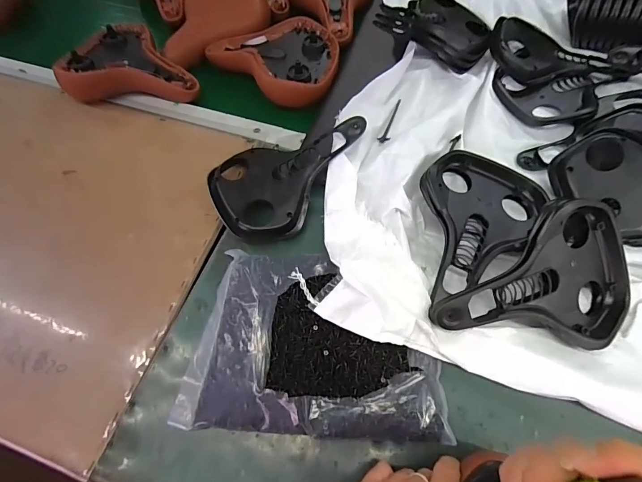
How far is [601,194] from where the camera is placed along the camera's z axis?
480 mm

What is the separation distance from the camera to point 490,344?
41.7 centimetres

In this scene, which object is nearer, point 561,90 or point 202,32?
point 561,90

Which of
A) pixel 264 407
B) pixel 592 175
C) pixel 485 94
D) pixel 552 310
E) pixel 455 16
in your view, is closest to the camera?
pixel 264 407

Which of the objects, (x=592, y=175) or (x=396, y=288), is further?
(x=592, y=175)

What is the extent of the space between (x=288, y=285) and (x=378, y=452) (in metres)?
0.213

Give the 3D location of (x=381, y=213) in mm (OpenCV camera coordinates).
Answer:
(83, -38, 484)

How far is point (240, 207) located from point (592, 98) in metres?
0.594

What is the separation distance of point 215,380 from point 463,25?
700 millimetres

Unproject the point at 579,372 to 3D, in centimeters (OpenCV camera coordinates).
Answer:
(29.9, 15.2, 40.9)

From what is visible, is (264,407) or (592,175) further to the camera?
(592,175)

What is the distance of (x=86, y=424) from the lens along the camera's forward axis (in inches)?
15.97

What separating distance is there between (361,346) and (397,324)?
66 mm

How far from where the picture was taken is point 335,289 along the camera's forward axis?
1.406 ft

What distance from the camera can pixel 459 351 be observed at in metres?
0.416

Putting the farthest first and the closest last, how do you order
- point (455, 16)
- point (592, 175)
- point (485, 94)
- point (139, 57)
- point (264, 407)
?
1. point (139, 57)
2. point (455, 16)
3. point (485, 94)
4. point (592, 175)
5. point (264, 407)

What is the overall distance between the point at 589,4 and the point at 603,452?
2.402 ft

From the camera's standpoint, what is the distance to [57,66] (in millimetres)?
617

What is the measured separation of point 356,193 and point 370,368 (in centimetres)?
23.3

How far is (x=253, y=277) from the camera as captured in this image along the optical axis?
0.445 m

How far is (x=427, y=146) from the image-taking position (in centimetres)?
52.4

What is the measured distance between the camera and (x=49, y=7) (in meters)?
0.881

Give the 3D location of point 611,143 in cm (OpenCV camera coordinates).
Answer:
(40.6, -13.7, 49.6)
